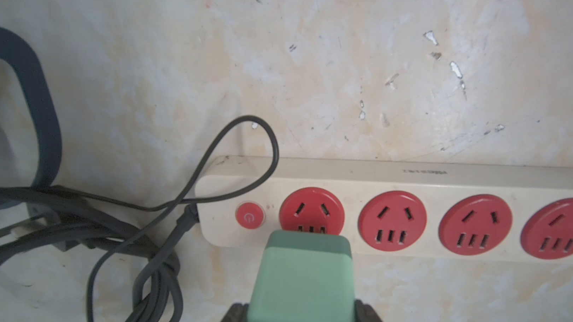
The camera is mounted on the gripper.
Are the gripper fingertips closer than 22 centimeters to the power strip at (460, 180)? Yes.
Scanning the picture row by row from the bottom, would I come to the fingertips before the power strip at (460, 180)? Yes.
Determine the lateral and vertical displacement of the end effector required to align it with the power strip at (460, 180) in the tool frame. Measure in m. right: 0.092, up: 0.027
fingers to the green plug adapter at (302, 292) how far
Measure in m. 0.011
